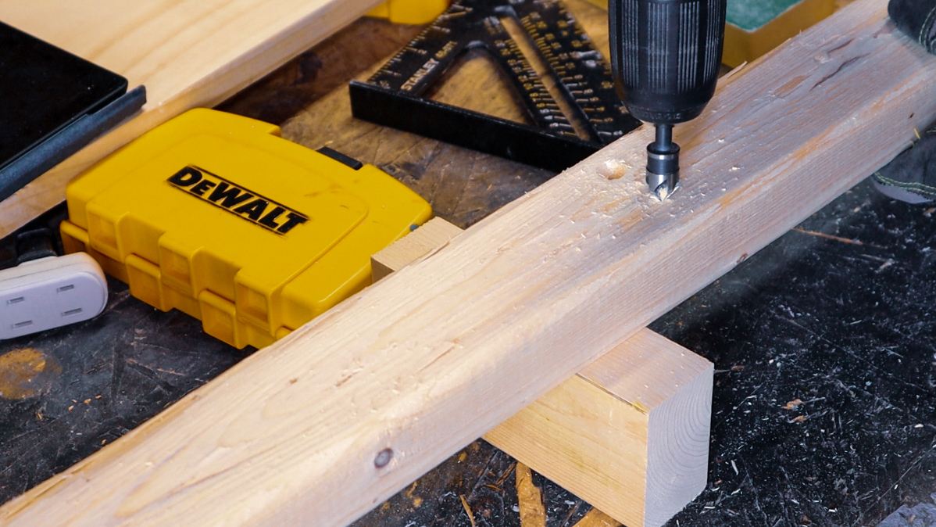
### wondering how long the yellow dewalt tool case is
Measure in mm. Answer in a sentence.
The estimated length of the yellow dewalt tool case is 182mm.

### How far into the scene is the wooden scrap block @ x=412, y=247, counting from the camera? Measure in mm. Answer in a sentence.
In this image, the depth of the wooden scrap block @ x=412, y=247 is roughly 709mm.

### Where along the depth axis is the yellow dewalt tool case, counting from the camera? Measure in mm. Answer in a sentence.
The photo places the yellow dewalt tool case at a depth of 753mm.

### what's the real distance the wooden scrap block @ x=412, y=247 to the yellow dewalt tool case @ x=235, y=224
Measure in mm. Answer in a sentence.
The 3D distance between the wooden scrap block @ x=412, y=247 and the yellow dewalt tool case @ x=235, y=224 comes to 102mm.

